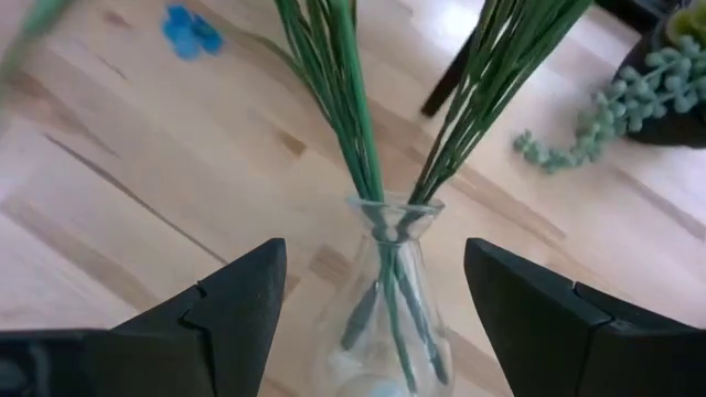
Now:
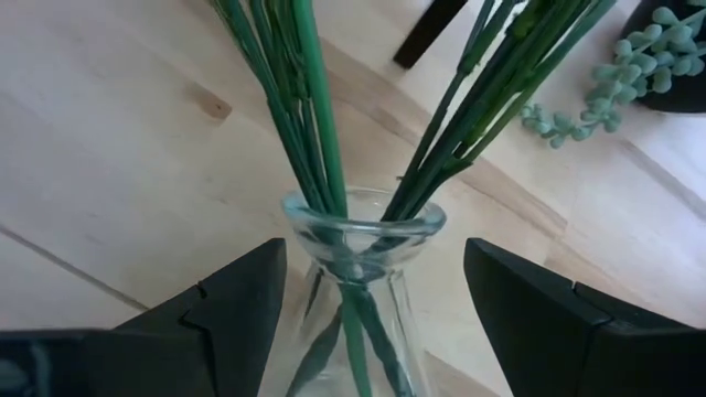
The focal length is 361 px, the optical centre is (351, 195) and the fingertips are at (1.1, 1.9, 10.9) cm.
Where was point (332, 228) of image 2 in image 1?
[375, 207]
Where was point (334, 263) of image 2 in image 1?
[375, 229]
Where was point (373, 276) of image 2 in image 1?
[401, 239]
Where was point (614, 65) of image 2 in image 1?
[596, 110]
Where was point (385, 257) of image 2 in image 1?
[409, 226]
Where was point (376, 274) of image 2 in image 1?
[403, 237]
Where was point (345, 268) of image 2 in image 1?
[383, 234]
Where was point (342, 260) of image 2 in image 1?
[381, 228]
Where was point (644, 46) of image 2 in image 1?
[616, 96]
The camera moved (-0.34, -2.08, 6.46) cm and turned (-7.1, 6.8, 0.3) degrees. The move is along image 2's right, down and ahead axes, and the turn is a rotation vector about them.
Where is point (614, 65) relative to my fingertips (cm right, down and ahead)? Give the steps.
In image 1: (596, 110)
Lens distortion: small
Corrected for the turn = (596, 110) rotated by (7.1, -6.8, -0.3) degrees = (545, 68)
Parallax in x = 545 - 614 = -69 px
Pixels from centre = 545 - 351 = 194 px
Depth = (focal length × move right - pixels from centre × move ahead) / parallax = (361 × (-0.34) - 194 × 6.46) / (-69) = (-122.74 - 1253.24) / (-69) = -1375.98 / (-69) = 19.9 cm
Right of the camera ≈ 14.7 cm
Down from the camera ≈ -7.2 cm
Offset = (right, down, depth) - fingertips = (14.7, -7.2, 19.9) - (1.1, 1.9, 10.9) = (13.6, -9.1, 9.0) cm
Between the fingers? no
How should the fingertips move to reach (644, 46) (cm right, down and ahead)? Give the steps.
In image 1: (616, 96)
Lens distortion: small
Corrected for the turn = (616, 96) rotated by (7.1, -6.8, -0.3) degrees = (564, 54)
Parallax in x = 564 - 644 = -80 px
Pixels from centre = 564 - 351 = 213 px
Depth = (focal length × move right - pixels from centre × move ahead) / parallax = (361 × (-0.34) - 213 × 6.46) / (-80) = (-122.74 - 1375.98) / (-80) = -1498.72 / (-80) = 18.7 cm
Right of the camera ≈ 15.4 cm
Down from the camera ≈ -7.8 cm
Offset = (right, down, depth) - fingertips = (15.4, -7.8, 18.7) - (1.1, 1.9, 10.9) = (14.3, -9.7, 7.8) cm
Between the fingers? no
